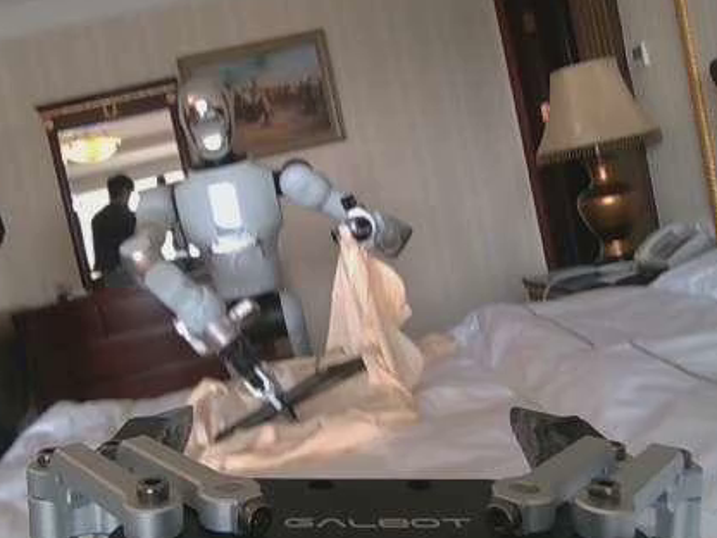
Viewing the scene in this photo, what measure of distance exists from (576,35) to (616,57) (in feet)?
1.020

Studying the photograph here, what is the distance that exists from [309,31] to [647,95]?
1.848 metres

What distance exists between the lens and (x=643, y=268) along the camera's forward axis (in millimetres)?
2188

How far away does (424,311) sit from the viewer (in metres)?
3.812

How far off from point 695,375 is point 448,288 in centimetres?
291.0

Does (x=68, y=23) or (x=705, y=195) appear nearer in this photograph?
(x=705, y=195)

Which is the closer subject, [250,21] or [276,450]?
[276,450]

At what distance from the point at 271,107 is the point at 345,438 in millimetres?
2814

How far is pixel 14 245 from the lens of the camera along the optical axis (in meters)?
3.498

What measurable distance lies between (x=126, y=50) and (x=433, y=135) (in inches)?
68.00

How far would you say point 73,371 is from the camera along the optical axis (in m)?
3.127

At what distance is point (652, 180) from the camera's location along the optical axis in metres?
2.634

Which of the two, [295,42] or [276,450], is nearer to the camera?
[276,450]

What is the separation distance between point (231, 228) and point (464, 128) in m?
2.254

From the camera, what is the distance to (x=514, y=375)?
125.3cm

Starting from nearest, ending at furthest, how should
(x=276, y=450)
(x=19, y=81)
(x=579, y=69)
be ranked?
(x=276, y=450)
(x=579, y=69)
(x=19, y=81)

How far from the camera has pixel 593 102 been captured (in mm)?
2398

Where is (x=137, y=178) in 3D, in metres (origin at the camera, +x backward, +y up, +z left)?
(-3.538, 0.483, 1.182)

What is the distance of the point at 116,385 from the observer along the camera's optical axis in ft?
10.353

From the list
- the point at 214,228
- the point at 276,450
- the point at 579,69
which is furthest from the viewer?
the point at 579,69

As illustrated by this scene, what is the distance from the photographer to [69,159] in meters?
3.470

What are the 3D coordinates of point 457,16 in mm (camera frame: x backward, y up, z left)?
(-3750, 1398, -544)

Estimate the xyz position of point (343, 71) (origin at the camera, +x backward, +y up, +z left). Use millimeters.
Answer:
(-3692, 1082, 83)
